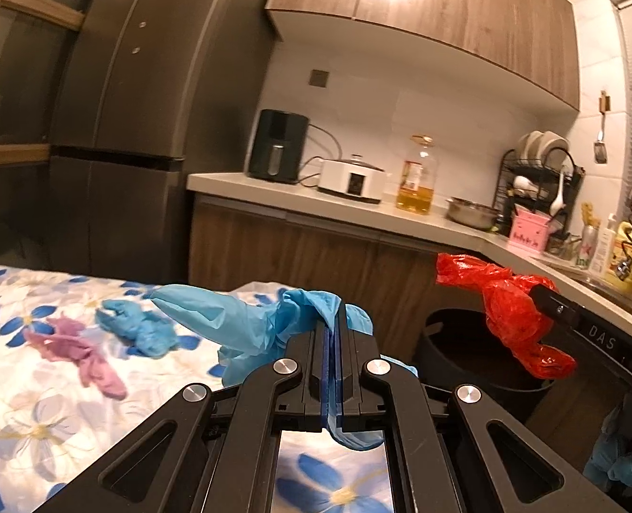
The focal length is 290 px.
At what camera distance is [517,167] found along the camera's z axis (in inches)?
44.41

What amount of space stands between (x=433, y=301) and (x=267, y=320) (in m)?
0.912

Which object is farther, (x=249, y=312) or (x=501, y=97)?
(x=501, y=97)

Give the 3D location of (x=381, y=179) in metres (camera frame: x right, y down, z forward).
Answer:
(0.262, -0.309, 1.112)

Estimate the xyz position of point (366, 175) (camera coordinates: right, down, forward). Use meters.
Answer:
(0.189, -0.304, 1.054)

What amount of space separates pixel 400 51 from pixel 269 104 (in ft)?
2.257

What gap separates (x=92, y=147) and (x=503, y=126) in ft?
6.198

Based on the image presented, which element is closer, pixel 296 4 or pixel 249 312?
pixel 249 312

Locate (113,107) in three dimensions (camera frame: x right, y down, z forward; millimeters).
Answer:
(-670, -467, 679)

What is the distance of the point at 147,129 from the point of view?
0.698 m

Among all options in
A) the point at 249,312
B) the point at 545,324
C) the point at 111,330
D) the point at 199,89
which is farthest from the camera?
the point at 199,89

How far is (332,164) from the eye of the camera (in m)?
1.080

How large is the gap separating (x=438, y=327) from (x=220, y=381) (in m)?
0.343

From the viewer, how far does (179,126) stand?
0.712 metres

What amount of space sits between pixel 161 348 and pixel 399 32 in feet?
4.100

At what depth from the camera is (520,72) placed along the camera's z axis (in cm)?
82.2

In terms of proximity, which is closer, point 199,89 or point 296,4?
point 199,89

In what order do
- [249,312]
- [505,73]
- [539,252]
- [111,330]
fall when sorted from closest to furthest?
[249,312]
[111,330]
[539,252]
[505,73]

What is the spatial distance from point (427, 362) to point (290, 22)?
133.7 cm

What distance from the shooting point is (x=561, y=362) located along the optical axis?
0.155 m

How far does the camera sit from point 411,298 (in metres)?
0.925

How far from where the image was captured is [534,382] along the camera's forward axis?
1.053 feet

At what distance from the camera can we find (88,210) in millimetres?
784
